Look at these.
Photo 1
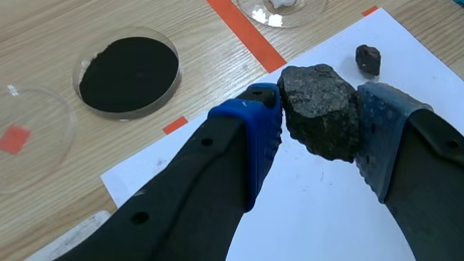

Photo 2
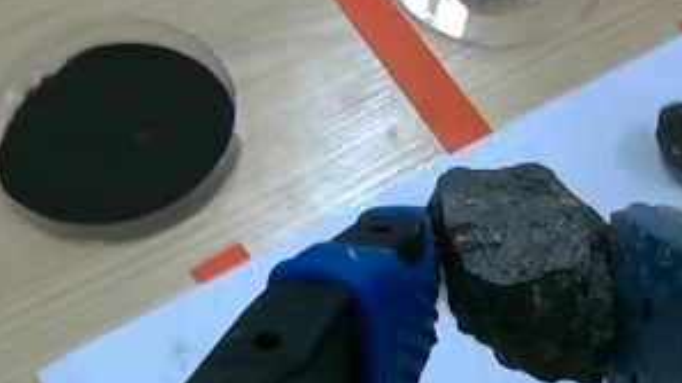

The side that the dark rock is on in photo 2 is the right.
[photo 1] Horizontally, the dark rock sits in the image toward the right.
